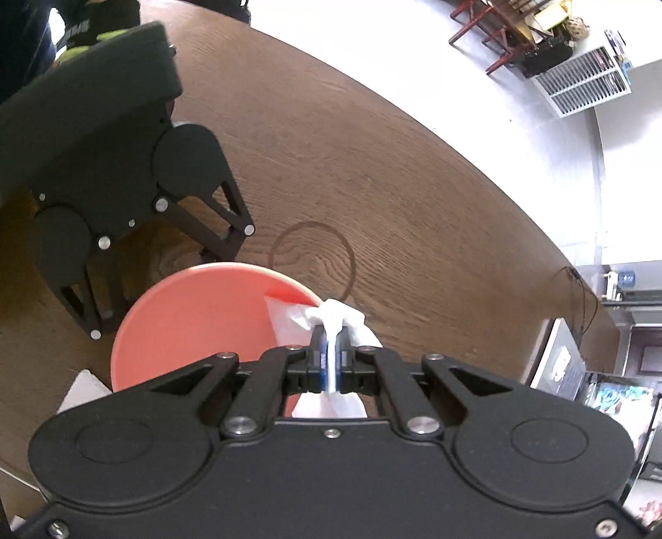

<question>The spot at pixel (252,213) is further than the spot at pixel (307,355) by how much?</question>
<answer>13.9 centimeters</answer>
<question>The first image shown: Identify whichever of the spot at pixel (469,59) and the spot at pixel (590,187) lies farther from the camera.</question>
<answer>the spot at pixel (590,187)</answer>
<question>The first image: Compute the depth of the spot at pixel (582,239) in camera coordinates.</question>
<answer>192.4 centimeters</answer>
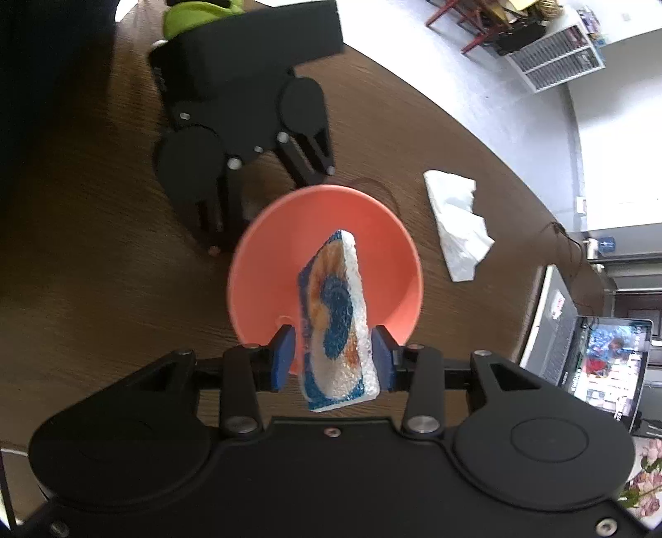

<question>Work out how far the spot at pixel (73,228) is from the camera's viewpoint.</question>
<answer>21.5 centimeters</answer>
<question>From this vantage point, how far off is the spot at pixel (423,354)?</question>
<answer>9.6 centimeters</answer>
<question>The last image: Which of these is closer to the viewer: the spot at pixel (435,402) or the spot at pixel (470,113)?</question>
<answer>the spot at pixel (435,402)</answer>
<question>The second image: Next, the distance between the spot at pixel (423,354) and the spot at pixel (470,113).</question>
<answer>199.3 centimeters</answer>
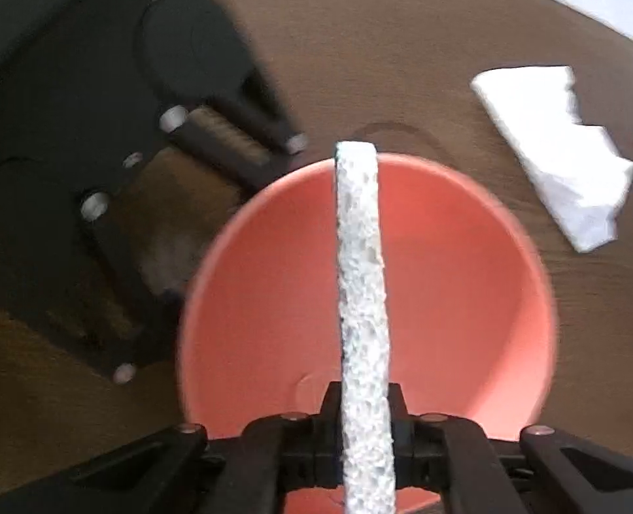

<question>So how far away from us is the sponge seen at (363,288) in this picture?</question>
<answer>11.5 centimeters</answer>
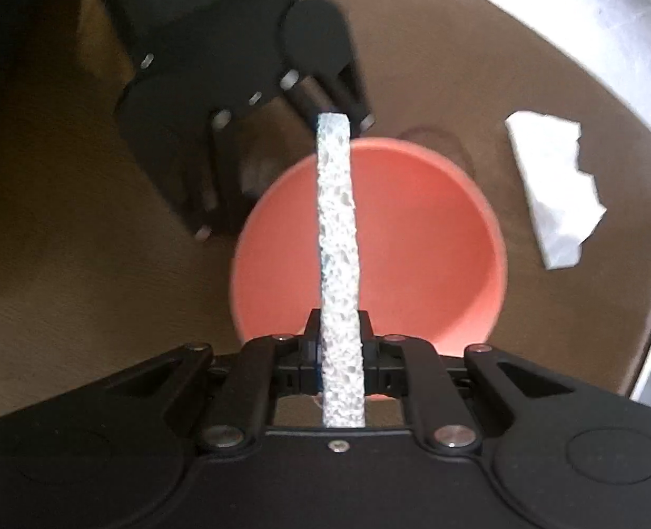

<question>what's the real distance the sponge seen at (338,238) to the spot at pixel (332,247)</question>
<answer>0.3 centimeters</answer>
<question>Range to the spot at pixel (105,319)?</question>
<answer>24.7 centimeters</answer>
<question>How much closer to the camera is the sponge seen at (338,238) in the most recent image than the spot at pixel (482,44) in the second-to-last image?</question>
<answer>23.8 centimeters</answer>
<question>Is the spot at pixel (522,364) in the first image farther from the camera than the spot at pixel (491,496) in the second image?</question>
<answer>yep</answer>
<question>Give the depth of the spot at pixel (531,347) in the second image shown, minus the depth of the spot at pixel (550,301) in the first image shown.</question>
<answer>9.4 centimeters</answer>
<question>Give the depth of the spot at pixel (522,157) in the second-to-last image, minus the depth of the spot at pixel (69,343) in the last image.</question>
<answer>9.8 centimeters</answer>
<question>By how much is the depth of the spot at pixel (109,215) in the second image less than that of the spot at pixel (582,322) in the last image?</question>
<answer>13.4 centimeters</answer>
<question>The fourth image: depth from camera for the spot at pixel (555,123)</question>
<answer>35.2 centimeters</answer>
